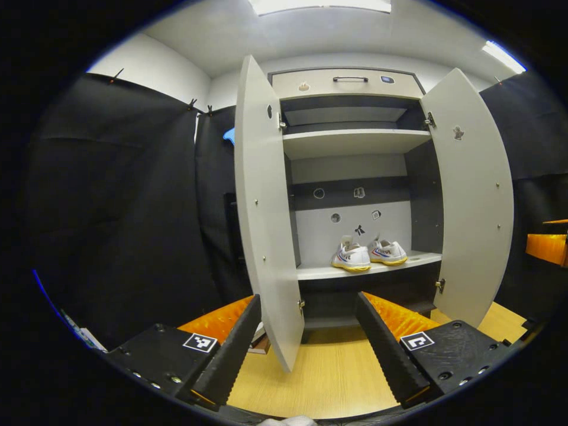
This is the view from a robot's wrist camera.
distance from the shoe cabinet located at (x=349, y=83) to pixel (x=418, y=110) is roughly 248 millimeters
Looking through the camera, the shoe cabinet located at (x=349, y=83) is about 422 millimeters away.
Of pixel (x=445, y=236) and pixel (x=332, y=286), the camera is closer to pixel (x=445, y=236).
Along the camera's viewing axis, pixel (x=227, y=119) is 1016 millimeters out.
From where the picture was taken, pixel (x=396, y=83) is about 383 millimeters away.
In camera coordinates, pixel (x=309, y=176) has a depth of 734 millimeters.
